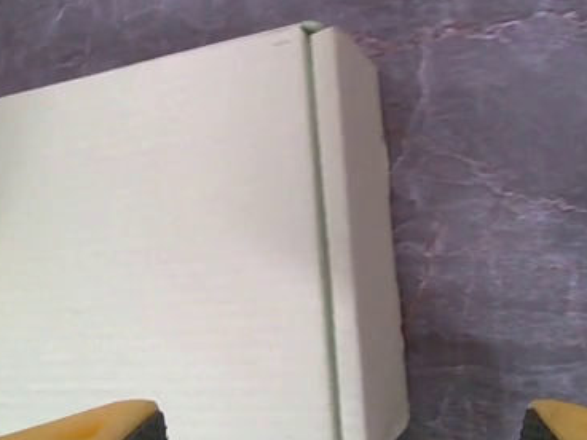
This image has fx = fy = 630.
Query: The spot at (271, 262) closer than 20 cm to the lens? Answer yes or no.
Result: Yes
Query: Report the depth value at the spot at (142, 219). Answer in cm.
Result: It's about 16.5 cm away.
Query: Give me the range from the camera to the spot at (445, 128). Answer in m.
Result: The depth is 0.172 m.
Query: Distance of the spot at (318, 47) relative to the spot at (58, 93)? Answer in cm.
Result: Roughly 8.1 cm.
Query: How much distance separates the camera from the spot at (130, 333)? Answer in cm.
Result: Estimated at 16.6 cm.
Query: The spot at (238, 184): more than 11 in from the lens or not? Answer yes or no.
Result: No
